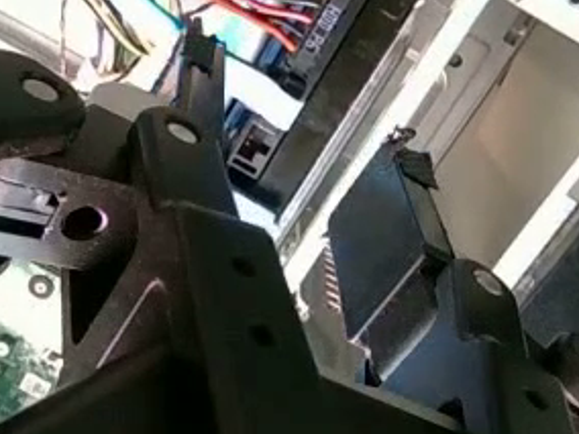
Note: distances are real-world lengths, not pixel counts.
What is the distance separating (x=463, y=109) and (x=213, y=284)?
0.28m

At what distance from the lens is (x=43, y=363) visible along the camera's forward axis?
1.262 feet

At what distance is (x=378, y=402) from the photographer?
0.299ft

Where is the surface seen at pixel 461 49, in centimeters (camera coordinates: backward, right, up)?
(-33.8, 7.2, 7.0)

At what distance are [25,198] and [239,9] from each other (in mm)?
95

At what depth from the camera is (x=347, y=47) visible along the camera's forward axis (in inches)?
7.42

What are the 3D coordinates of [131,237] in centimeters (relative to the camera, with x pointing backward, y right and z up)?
(-10.7, -2.1, -0.3)

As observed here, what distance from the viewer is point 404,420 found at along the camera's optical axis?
0.09 meters

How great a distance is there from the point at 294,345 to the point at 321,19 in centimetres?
10.9

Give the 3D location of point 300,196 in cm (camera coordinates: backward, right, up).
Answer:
(-20.5, 0.3, 0.5)

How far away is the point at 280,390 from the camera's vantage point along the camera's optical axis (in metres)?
0.08

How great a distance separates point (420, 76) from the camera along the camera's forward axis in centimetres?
19.2

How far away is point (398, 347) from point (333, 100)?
3.42 inches

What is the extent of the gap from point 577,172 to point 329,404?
127 millimetres

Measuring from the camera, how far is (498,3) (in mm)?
331

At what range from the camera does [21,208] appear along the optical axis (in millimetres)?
99

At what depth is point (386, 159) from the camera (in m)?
0.15

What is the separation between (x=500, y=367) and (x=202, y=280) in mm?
39
